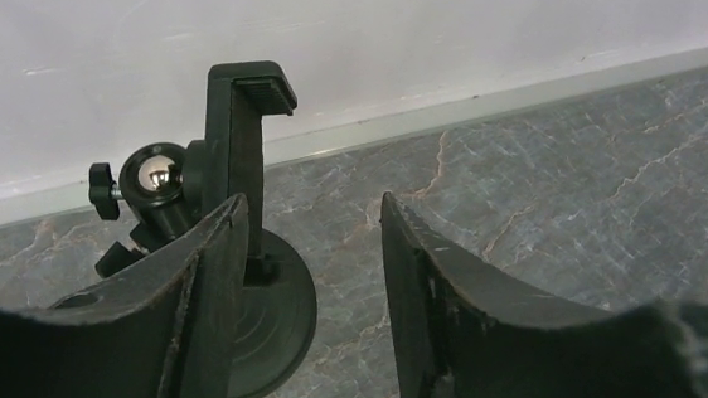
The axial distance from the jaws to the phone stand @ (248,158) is 2.3 cm.
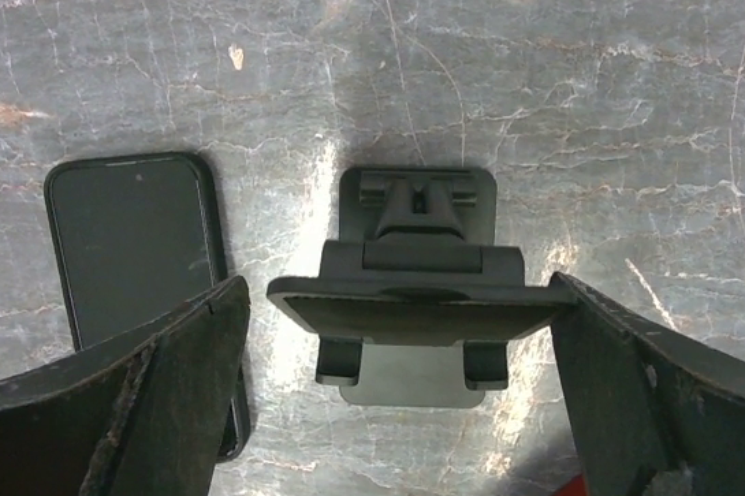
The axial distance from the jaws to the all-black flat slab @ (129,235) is 6.9 cm.
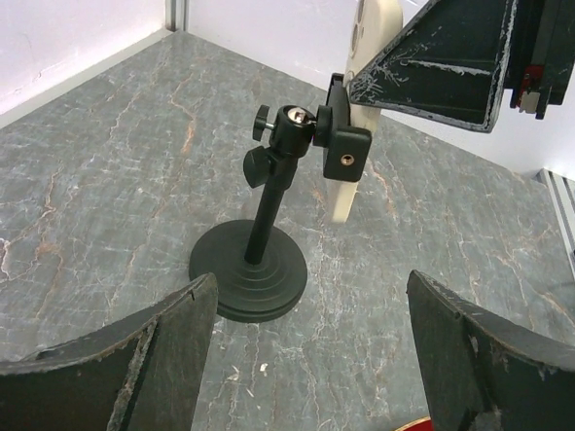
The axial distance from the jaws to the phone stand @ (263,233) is 12.7 cm.
